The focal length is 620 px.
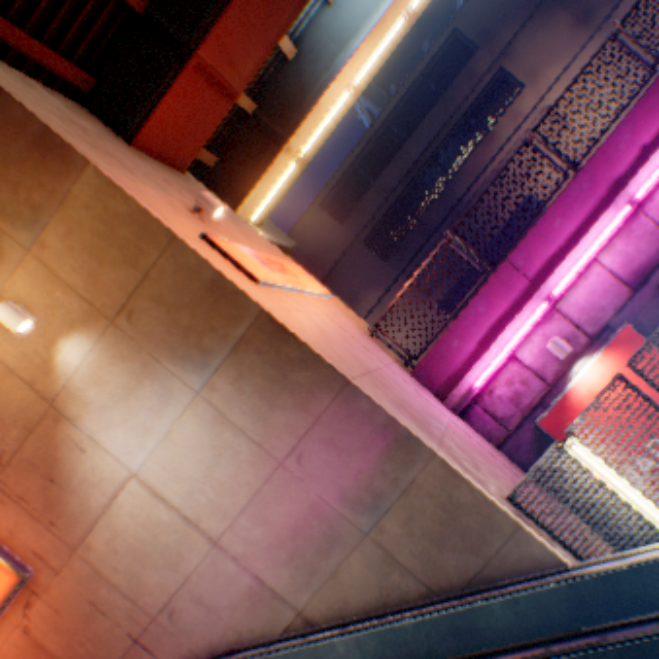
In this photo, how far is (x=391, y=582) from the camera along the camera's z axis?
8.21m

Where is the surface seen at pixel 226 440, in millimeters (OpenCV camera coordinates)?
(-1351, 1563, 8786)

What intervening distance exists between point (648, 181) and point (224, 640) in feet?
34.4

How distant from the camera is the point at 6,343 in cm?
957

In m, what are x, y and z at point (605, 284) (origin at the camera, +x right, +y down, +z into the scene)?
(5.34, -0.86, 11.42)

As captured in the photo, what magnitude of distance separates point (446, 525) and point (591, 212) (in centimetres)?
694

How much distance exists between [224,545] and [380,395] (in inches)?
119

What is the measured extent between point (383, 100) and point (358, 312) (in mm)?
31848

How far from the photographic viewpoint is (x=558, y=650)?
5389 millimetres

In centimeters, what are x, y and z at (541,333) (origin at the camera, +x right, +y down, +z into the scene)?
(418, 9, 1172)

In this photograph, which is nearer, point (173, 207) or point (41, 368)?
point (41, 368)

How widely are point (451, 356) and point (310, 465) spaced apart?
15.7ft

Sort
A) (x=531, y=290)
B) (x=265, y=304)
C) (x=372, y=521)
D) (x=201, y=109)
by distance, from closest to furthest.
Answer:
(x=372, y=521) < (x=265, y=304) < (x=531, y=290) < (x=201, y=109)

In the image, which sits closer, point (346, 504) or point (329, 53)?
point (346, 504)

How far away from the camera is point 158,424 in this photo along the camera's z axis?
9022mm

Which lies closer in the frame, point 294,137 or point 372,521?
point 372,521

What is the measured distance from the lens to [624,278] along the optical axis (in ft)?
37.2

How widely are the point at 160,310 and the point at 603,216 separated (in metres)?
7.95

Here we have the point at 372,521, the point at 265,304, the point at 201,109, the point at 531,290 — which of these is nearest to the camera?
the point at 372,521

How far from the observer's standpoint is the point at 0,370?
9587 millimetres

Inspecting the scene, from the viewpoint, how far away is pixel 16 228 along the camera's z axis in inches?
374

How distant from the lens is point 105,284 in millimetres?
9191

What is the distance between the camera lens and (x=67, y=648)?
9.41 metres
